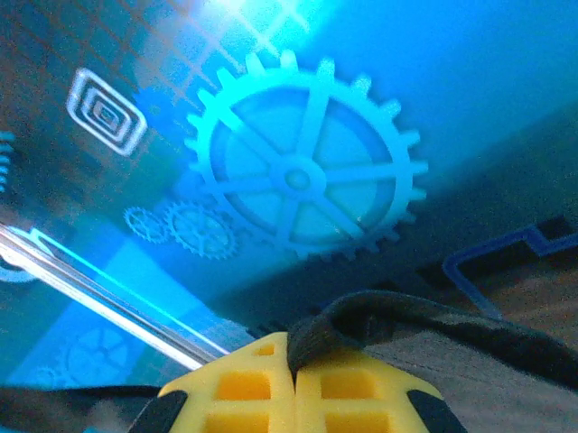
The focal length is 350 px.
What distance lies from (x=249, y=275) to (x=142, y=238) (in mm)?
195

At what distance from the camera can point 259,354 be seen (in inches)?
3.03

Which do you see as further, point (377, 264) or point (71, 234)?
point (71, 234)

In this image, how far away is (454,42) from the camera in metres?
0.275

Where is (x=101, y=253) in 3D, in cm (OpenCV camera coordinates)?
(-36.3, 6.5, 67.5)

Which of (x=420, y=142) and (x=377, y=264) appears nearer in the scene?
(x=420, y=142)

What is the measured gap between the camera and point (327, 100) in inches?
13.39

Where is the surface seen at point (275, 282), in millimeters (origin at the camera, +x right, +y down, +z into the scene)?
(-25, 103, 580)

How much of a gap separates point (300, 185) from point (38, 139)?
38.3 centimetres

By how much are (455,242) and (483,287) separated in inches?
3.46

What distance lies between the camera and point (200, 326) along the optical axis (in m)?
0.774

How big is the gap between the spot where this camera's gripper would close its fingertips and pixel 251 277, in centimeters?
50.5

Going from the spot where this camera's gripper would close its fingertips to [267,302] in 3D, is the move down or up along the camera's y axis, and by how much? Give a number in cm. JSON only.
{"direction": "down", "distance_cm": 11.2}

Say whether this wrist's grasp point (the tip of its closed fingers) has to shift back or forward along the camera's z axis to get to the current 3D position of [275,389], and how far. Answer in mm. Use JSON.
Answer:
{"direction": "back", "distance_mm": 28}

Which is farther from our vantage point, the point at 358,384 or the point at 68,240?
the point at 68,240

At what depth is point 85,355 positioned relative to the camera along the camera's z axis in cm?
74.3

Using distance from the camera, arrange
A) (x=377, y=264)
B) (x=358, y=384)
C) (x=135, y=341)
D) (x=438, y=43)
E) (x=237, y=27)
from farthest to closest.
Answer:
1. (x=135, y=341)
2. (x=377, y=264)
3. (x=237, y=27)
4. (x=438, y=43)
5. (x=358, y=384)

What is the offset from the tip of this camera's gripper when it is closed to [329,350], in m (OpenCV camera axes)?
(0.007, -0.006, -0.017)

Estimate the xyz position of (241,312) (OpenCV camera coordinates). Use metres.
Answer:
(-0.094, 0.179, 0.683)

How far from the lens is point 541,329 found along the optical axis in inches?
18.59

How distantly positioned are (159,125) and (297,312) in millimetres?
384

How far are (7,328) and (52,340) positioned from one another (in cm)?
8.1

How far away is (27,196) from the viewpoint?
23.83 inches

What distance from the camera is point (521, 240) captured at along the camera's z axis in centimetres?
38.5

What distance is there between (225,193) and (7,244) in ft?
1.828

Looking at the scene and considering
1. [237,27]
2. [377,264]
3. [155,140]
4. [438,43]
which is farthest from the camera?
[377,264]

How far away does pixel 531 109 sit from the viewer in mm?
293
